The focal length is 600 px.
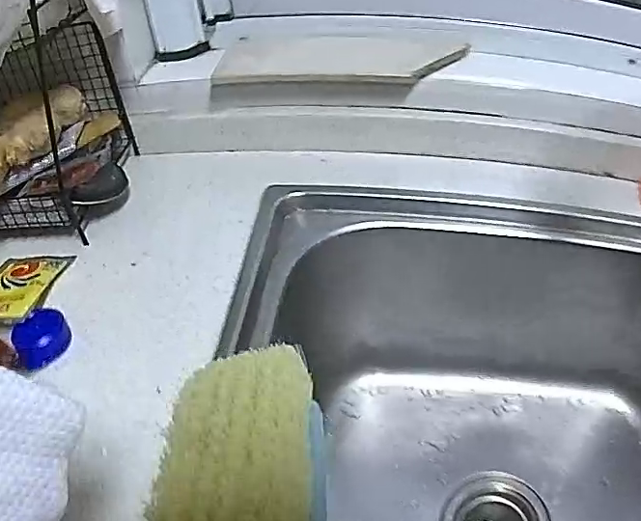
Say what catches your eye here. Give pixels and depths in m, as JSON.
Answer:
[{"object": "scrub brush", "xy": [237, 495], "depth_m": 0.097}]

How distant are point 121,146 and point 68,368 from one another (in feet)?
0.819

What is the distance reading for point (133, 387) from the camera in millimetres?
357

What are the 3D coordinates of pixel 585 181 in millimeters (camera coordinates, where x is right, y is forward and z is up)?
(246, 511, 83)

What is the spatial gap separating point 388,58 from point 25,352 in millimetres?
387

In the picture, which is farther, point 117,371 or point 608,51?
point 608,51

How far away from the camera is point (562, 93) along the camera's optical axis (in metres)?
0.487

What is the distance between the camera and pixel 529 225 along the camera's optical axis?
471 mm

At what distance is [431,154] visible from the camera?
1.759 feet

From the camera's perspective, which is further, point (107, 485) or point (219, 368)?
point (107, 485)

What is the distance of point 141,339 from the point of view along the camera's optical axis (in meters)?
0.389

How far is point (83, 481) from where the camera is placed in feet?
1.001

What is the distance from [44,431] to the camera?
17.4 centimetres

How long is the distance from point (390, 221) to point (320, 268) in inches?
2.71

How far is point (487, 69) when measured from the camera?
513 mm

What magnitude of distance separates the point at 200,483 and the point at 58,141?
1.500 feet

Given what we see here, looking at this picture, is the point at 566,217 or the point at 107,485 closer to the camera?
the point at 107,485

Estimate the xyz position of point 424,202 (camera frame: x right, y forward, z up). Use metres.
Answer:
(0.087, 0.489, 0.051)
